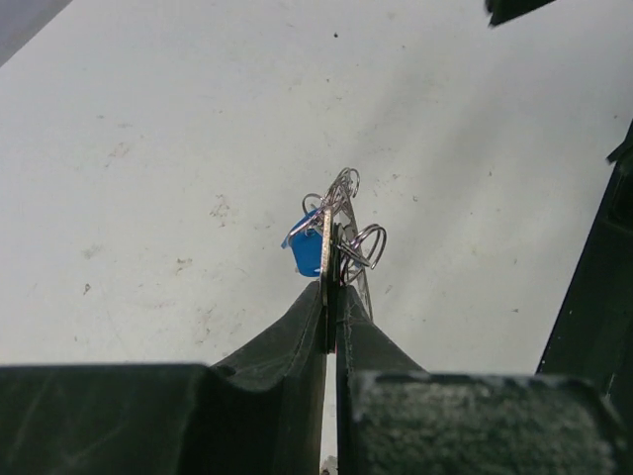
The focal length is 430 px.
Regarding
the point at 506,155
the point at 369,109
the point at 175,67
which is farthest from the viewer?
the point at 175,67

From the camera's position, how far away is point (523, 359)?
1.259ft

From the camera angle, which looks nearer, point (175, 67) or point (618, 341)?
point (618, 341)

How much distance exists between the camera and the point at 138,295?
1.426 feet

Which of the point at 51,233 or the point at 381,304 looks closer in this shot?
the point at 381,304

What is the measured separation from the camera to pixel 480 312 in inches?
15.88

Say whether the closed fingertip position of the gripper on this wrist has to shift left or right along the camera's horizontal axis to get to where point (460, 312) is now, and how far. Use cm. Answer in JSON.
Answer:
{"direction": "right", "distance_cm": 13.4}

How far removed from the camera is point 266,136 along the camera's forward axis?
493 mm

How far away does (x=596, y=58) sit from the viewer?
0.504m

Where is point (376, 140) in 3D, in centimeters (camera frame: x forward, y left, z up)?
(48.1, -6.9, 11.0)

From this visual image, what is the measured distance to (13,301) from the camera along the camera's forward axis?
0.442m

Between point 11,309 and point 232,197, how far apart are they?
24.0 cm

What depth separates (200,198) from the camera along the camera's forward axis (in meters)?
0.470

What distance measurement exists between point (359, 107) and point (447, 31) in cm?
16.4

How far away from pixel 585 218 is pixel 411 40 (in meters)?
0.298

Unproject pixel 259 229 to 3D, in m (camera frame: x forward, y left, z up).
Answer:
(0.452, 0.058, 0.009)

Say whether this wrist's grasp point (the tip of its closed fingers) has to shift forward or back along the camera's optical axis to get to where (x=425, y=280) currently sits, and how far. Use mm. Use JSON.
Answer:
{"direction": "forward", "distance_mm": 269}

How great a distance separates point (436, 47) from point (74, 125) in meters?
0.443

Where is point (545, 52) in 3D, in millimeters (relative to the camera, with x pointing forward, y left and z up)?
(511, -285, 230)

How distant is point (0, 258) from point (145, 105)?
0.735ft

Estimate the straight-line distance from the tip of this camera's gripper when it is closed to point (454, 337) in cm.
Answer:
28.7

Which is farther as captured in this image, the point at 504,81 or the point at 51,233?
the point at 504,81

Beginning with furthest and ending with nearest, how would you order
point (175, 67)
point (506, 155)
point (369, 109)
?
point (175, 67), point (369, 109), point (506, 155)

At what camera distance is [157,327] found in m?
0.421

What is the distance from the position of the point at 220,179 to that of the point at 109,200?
120mm

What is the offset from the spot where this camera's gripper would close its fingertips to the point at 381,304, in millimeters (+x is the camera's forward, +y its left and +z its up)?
(263, -57, -46)

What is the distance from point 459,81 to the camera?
0.504 m
